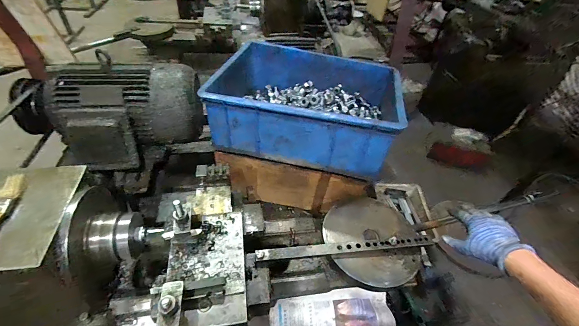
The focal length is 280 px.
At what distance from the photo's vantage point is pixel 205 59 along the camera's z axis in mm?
1469

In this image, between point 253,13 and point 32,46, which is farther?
point 253,13

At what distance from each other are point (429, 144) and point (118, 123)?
2.317m

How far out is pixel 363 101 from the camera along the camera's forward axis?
75.8 cm

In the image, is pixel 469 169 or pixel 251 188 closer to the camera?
pixel 251 188

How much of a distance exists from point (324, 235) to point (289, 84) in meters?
0.456

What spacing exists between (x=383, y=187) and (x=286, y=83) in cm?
40.2

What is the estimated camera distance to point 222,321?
14.61 inches

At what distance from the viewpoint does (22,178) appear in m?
0.370

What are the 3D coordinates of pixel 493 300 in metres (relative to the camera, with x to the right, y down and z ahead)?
(0.862, 0.582, 1.182)

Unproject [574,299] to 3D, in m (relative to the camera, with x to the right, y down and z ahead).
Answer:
(0.377, 0.180, 0.370)

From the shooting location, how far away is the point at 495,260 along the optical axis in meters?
0.460

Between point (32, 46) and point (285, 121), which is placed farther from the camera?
point (32, 46)

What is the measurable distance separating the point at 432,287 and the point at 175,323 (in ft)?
1.833

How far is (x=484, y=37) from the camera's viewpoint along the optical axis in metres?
1.842

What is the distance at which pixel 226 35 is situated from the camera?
1.097m

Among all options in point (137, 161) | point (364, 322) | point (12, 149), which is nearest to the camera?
point (364, 322)

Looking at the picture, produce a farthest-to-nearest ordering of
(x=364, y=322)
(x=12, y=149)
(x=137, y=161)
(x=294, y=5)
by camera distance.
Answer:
(x=12, y=149) → (x=294, y=5) → (x=137, y=161) → (x=364, y=322)

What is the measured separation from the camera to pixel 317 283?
496 mm

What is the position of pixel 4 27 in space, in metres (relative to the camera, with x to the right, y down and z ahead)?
(-0.690, -0.329, 0.677)

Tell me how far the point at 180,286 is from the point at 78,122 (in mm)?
405

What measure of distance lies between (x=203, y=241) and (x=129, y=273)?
0.574 feet

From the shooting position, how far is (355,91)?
0.757m
